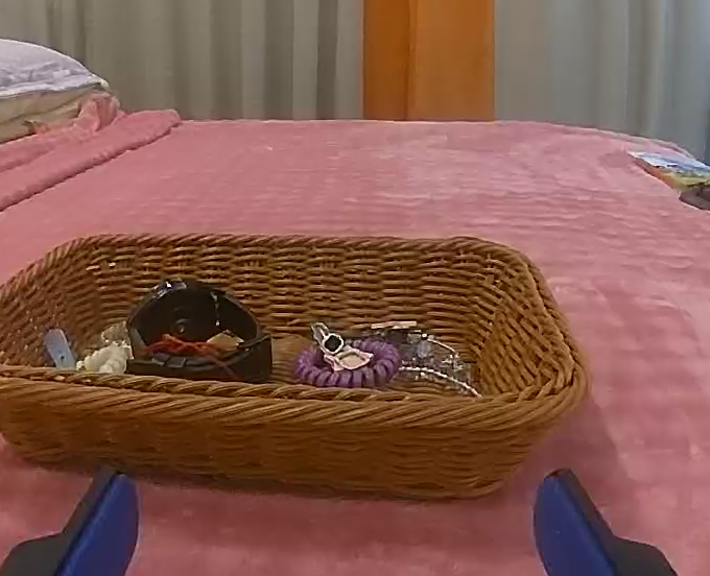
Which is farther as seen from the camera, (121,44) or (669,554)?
(121,44)

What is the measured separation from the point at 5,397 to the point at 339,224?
17.17 inches

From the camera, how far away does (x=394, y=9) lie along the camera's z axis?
6.287 feet

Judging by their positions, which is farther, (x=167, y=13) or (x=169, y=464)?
(x=167, y=13)

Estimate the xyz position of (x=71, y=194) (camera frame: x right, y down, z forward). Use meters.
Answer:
(-0.373, -0.127, 0.787)

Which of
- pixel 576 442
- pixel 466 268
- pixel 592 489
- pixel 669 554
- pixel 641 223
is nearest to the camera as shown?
pixel 669 554

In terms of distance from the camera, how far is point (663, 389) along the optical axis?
332 mm

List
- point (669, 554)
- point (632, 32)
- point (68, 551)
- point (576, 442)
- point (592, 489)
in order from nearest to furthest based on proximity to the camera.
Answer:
point (68, 551)
point (669, 554)
point (592, 489)
point (576, 442)
point (632, 32)

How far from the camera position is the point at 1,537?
0.22 meters

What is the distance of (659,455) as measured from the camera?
276mm

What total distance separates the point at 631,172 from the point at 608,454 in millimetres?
791

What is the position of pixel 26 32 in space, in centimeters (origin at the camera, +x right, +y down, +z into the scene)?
(-120.1, -95.9, 202.5)

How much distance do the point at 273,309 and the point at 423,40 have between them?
5.698 ft

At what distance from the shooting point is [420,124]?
4.602ft

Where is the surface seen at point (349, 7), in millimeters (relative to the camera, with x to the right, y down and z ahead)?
(-15, -888, 1905)

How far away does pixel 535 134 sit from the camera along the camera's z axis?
1.29 meters

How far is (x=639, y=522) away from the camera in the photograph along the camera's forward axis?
0.768 ft

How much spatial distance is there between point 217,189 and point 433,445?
2.047 feet

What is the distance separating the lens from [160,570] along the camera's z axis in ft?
0.70

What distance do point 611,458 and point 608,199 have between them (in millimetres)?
553

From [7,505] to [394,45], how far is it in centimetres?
194.7

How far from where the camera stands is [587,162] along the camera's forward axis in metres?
1.02
